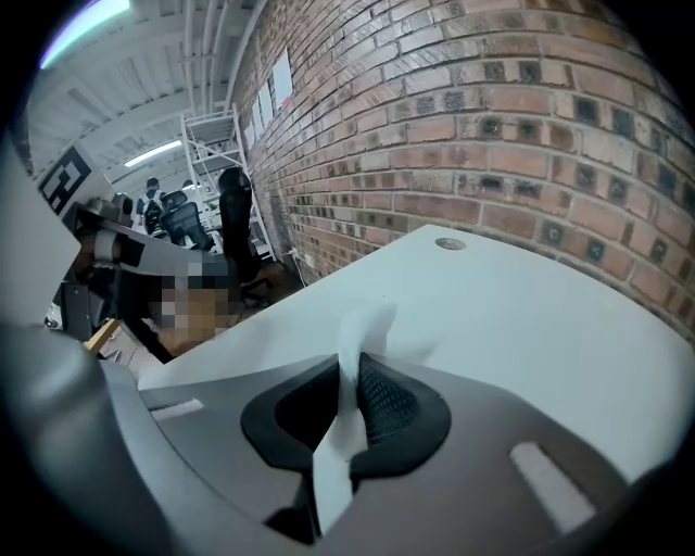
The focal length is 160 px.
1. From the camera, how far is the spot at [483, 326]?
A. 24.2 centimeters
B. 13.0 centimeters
B. 13.0 centimeters
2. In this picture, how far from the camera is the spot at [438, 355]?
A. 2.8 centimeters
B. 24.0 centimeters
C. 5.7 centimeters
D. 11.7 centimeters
D. 11.7 centimeters
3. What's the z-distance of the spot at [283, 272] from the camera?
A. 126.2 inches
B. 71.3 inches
B. 71.3 inches
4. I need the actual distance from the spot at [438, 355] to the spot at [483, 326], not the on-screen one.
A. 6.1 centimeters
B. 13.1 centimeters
A. 6.1 centimeters
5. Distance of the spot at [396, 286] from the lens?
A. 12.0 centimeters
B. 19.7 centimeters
B. 19.7 centimeters
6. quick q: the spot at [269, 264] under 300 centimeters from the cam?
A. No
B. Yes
B. Yes
